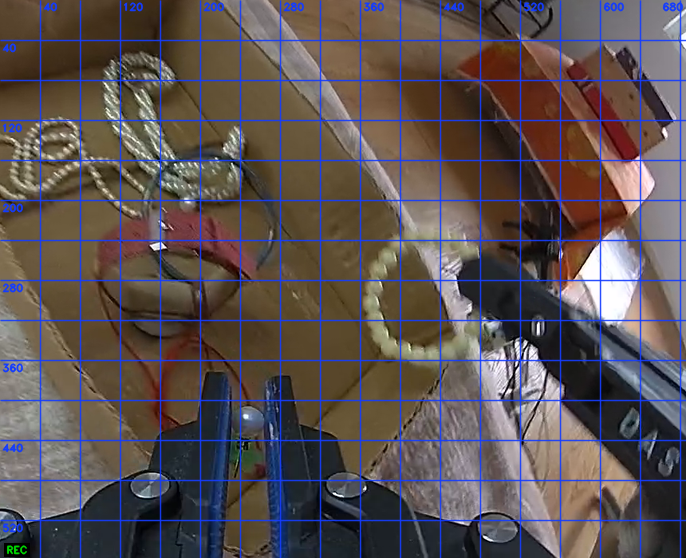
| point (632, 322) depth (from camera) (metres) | 1.83 |
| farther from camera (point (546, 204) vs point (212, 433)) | point (546, 204) |
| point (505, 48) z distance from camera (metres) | 1.40 |
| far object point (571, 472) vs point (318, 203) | point (571, 472) |
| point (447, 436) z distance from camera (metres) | 0.30 |
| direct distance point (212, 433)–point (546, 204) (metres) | 1.60 |
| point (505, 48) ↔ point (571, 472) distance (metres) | 1.23 |
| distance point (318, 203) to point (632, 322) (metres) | 2.02 |
